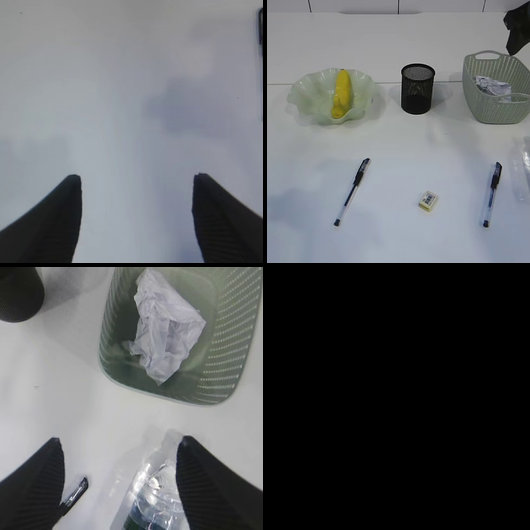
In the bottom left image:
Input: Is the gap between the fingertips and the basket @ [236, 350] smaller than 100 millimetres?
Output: no
